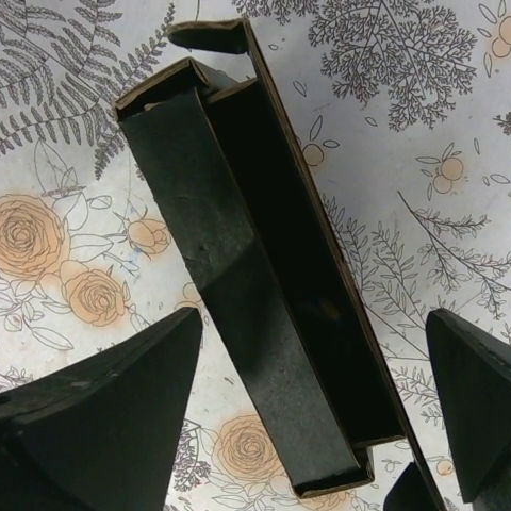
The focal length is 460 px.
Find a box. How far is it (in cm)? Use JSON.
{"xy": [212, 138], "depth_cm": 11.8}
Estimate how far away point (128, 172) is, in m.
0.199
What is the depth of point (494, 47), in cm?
18.9
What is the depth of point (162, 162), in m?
0.121
